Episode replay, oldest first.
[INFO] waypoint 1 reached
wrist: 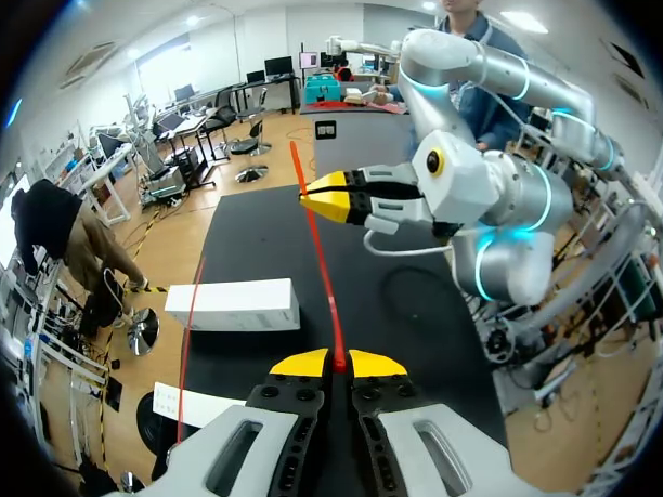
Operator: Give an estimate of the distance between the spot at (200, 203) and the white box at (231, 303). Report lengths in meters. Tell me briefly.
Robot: Close to 2.16 m.
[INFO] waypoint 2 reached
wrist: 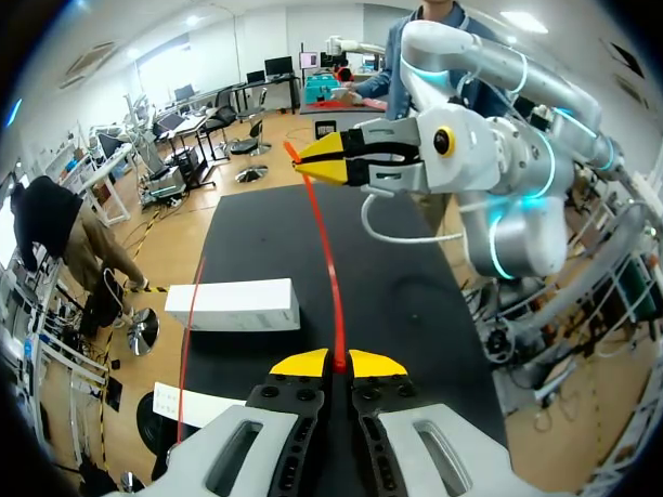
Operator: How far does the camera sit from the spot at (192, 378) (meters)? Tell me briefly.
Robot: Approximately 0.38 m.
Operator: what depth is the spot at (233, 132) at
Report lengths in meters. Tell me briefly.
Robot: Looks like 3.41 m.
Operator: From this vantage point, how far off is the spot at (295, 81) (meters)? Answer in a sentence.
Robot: It's about 3.51 m away.
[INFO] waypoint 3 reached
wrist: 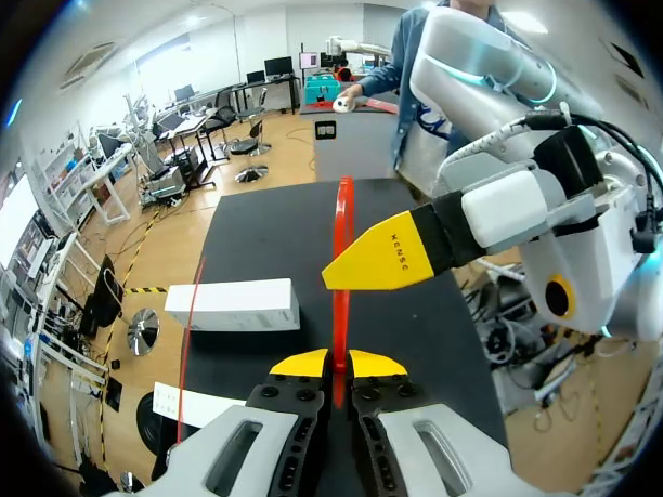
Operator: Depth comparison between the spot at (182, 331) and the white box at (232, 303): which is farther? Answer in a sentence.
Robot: My answer is the spot at (182, 331).
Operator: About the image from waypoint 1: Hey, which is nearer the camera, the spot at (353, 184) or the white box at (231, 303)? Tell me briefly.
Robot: The spot at (353, 184), I think.
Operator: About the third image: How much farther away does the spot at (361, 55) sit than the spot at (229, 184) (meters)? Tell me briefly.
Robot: By about 1.20 m.
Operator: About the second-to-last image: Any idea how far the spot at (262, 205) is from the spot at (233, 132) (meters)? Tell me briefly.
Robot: Around 3.61 m, point to point.
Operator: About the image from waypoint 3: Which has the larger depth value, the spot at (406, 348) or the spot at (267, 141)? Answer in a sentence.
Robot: The spot at (267, 141) is deeper.
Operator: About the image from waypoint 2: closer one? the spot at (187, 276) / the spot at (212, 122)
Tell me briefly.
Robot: The spot at (187, 276), by the look of it.
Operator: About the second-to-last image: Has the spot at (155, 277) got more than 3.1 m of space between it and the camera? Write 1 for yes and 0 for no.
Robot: 0
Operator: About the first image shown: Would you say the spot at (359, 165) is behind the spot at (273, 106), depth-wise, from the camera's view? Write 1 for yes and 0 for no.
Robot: 0
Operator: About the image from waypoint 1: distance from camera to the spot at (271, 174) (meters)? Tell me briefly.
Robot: Around 2.41 m.
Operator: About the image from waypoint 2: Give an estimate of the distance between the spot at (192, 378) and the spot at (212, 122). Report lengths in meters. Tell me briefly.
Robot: approx 2.90 m
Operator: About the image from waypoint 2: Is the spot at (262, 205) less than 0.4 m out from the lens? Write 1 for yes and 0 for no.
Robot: 0
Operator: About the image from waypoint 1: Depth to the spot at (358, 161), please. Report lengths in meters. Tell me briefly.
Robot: Roughly 1.77 m from the viewpoint.
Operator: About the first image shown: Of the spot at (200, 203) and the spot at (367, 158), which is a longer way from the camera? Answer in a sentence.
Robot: I think the spot at (200, 203).
